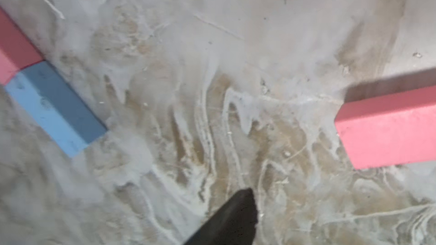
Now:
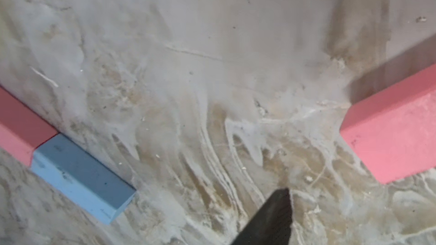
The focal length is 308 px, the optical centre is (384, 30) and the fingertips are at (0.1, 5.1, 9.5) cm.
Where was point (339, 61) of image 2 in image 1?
[345, 68]
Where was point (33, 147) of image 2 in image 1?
[18, 68]
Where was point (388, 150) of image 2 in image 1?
[368, 144]
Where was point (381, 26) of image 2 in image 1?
[386, 51]
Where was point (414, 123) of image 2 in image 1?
[394, 128]
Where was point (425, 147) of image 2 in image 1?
[397, 148]
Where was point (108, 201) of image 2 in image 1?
[81, 134]
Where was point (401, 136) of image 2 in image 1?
[381, 136]
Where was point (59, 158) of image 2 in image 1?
[42, 84]
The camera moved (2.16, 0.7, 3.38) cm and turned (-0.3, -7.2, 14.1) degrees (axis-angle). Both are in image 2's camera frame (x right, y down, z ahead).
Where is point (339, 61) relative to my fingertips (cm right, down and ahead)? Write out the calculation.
In image 1: (345, 68)
Lens distortion: small
Without the rotation = (345, 68) rotated by (0.3, 7.2, -14.1) degrees = (394, 70)
Disparity in x = 394 - 339 = 55 px
Pixels from centre = 394 - 384 = 10 px
Depth = (focal length · move right - pixels from centre · move ahead) / disparity = (308 · 2.16 - 10 · 3.38) / 55 = (665.28 - 33.8) / 55 = 631.48 / 55 = 11.5 cm
Right of the camera = (x - centre x) · depth / focal length = (339 - 384) · 11.5 / 308 = -1.7 cm
Down from the camera = (y - centre y) · depth / focal length = (61 - 30) · 11.5 / 308 = 1.2 cm
From the fingertips = (right, down, depth) - fingertips = (-1.7, 1.2, 11.5) - (0.1, 5.1, 9.5) = (-1.8, -3.9, 2.0) cm
Between the fingers? no
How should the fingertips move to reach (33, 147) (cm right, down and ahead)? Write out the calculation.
In image 1: (18, 68)
Lens distortion: small
Without the rotation = (18, 68) rotated by (0.3, 7.2, -14.1) degrees = (116, 135)
Disparity in x = 116 - 33 = 83 px
Pixels from centre = 116 - 384 = -268 px
Depth = (focal length · move right - pixels from centre · move ahead) / disparity = (308 · 2.16 - (-268) · 3.38) / 83 = (665.28 - (-905.84)) / 83 = 1571.12 / 83 = 18.9 cm
Right of the camera ≈ -21.6 cm
Down from the camera ≈ 6.7 cm
From the fingertips = (right, down, depth) - fingertips = (-21.6, 6.7, 18.9) - (0.1, 5.1, 9.5) = (-21.7, 1.6, 9.4) cm
Between the fingers? no
